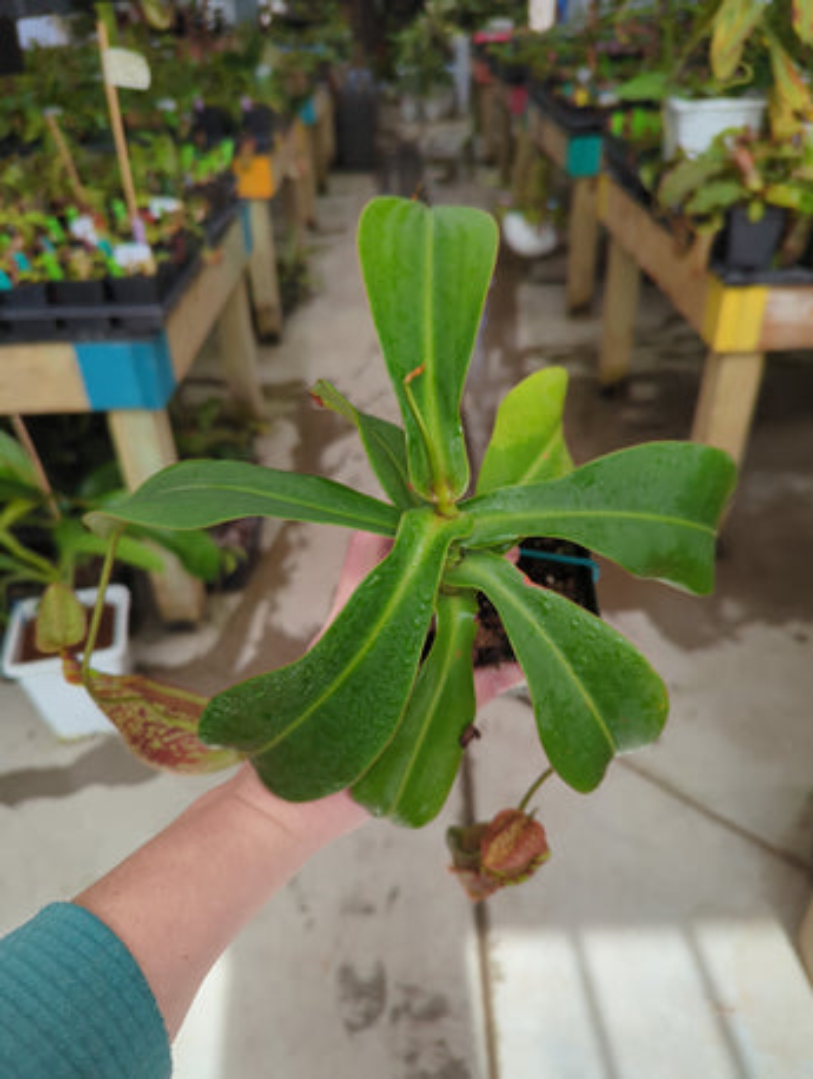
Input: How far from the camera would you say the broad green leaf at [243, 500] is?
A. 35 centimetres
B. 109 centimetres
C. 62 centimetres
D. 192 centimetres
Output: C
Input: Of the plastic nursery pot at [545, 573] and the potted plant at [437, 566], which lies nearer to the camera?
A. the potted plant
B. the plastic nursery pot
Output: A
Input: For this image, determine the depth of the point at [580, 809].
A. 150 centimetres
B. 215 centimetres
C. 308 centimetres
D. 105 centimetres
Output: D
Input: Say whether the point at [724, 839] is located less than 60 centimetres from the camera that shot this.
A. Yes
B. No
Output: B
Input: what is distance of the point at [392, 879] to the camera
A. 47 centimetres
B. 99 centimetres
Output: B
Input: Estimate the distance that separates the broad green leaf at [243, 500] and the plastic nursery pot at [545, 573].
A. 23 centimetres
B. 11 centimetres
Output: A
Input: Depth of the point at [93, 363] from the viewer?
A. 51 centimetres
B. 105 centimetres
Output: B
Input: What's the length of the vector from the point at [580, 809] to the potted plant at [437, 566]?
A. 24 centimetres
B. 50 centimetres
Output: B
